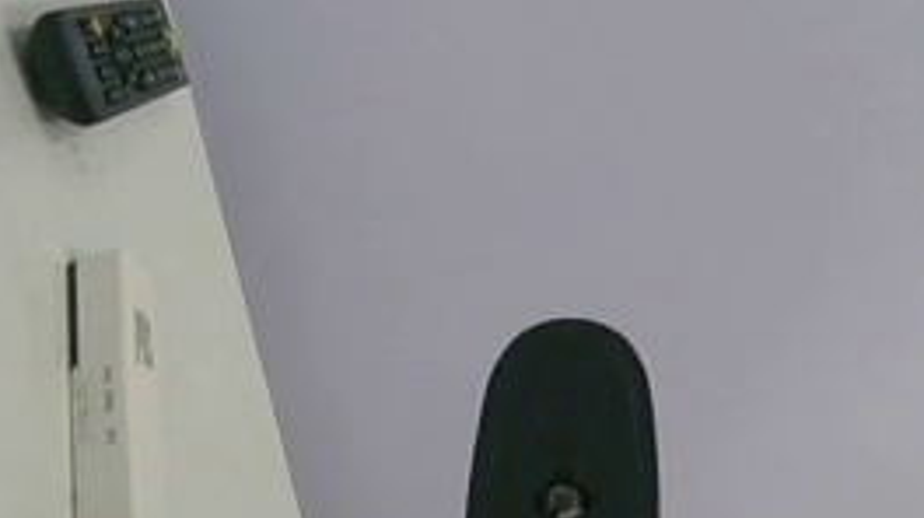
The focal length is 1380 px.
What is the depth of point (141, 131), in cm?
67.8
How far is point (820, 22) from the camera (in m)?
0.794
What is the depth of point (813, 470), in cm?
82.5
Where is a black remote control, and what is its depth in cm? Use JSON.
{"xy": [110, 57], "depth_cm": 59.6}
